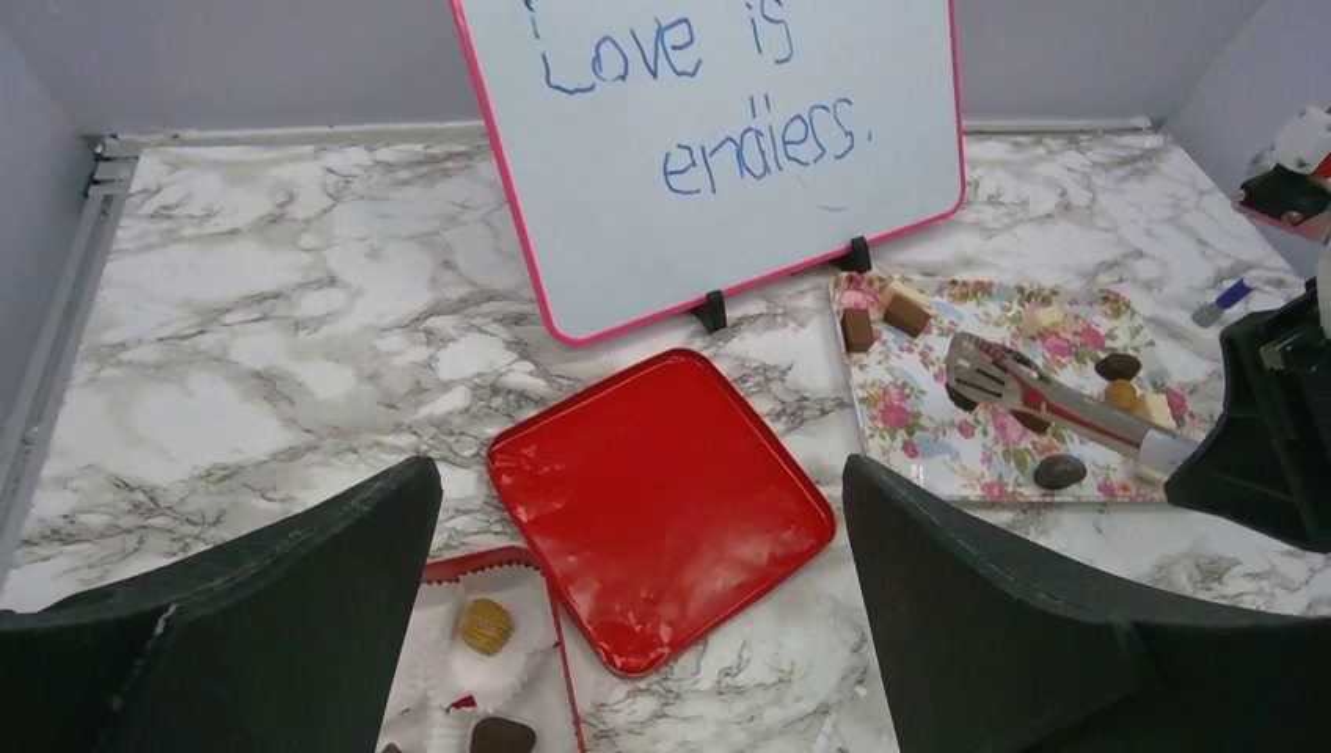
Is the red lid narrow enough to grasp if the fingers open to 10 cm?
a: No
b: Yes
a
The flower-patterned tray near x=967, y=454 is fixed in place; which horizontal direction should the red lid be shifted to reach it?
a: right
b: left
a
